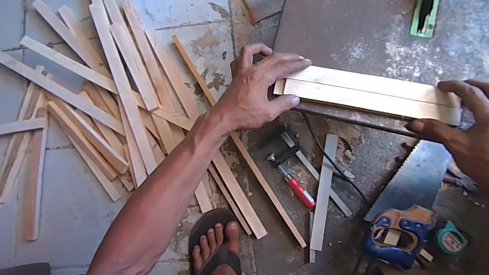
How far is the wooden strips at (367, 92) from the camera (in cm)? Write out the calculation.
Edges: (278, 80), (461, 111)
Actual size ~ 27.7 cm
Size in pixels = sqrt((461 - 278)**2 + (111 - 80)**2) = 186 px
Focal length ~ 260 px
Depth = focal length * actual size / size in pixels = 260 * 27.7 / 186 = 38.7 cm
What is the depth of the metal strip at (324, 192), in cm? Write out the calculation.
Edges: (332, 134), (315, 250)
Actual size ~ 26.9 cm
Size in pixels = sqrt((332 - 315)**2 + (250 - 134)**2) = 117 px
Depth = focal length * actual size / size in pixels = 260 * 26.9 / 117 = 59.8 cm
